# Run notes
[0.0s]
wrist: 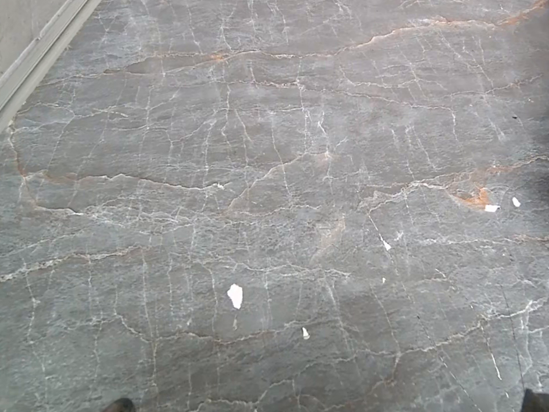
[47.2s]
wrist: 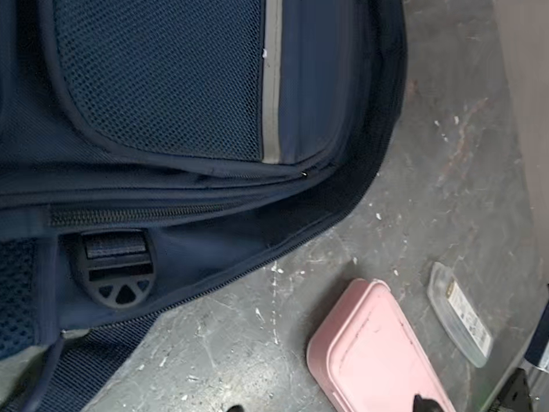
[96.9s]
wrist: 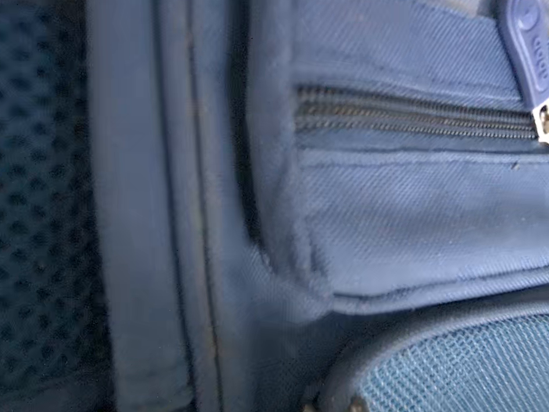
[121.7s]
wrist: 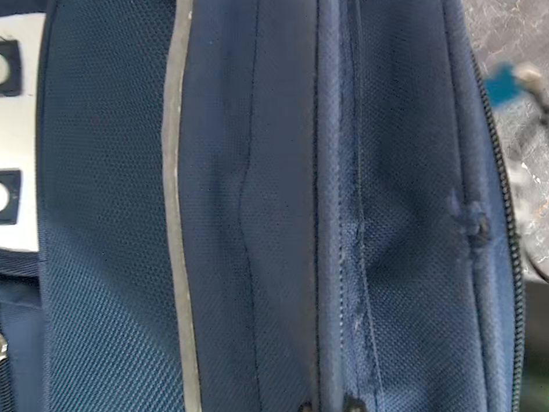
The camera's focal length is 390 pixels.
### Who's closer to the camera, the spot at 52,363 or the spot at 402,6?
It's the spot at 402,6.

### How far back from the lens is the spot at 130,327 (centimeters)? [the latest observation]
Approximately 15.0 cm.

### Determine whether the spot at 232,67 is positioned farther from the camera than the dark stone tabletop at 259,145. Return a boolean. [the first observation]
true

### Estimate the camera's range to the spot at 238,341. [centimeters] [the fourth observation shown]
Roughly 12.1 cm from the viewpoint.

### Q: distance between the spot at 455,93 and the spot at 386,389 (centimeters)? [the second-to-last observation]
Just about 7.3 cm.

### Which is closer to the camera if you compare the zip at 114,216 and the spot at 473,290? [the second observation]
The zip at 114,216 is closest.

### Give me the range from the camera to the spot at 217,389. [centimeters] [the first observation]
Looks like 15.5 cm.

